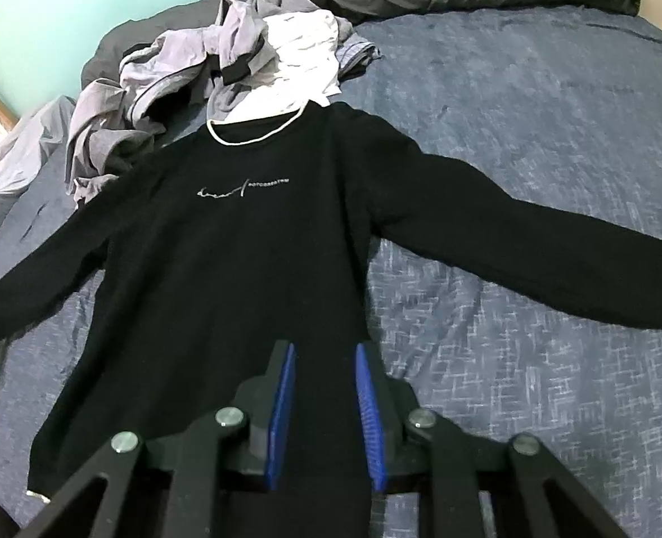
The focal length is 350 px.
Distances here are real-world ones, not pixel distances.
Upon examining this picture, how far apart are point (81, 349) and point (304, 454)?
1.199ft

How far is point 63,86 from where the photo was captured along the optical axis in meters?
1.129

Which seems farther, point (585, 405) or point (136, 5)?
point (136, 5)

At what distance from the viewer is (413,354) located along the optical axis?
26.6 centimetres

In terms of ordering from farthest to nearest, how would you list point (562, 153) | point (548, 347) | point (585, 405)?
point (562, 153)
point (548, 347)
point (585, 405)

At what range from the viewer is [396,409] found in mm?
85

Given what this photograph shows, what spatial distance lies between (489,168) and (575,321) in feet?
0.633

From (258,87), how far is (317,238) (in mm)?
432

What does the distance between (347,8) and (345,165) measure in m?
0.618

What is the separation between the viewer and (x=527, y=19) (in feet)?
1.778

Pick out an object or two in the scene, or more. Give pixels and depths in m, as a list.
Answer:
- blue bed (551, 148): 0.330 m
- black sweater (236, 272): 0.347 m

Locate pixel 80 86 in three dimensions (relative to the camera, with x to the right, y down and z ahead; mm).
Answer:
(-1186, -863, 1142)

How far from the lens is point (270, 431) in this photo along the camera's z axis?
7.5 cm

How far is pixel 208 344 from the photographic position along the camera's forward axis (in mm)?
309

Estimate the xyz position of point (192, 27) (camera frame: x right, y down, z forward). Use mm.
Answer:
(-397, -696, 758)

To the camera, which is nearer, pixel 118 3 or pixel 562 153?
pixel 562 153

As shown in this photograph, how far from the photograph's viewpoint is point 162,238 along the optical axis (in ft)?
1.353

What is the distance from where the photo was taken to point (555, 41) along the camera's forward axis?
46.6 cm
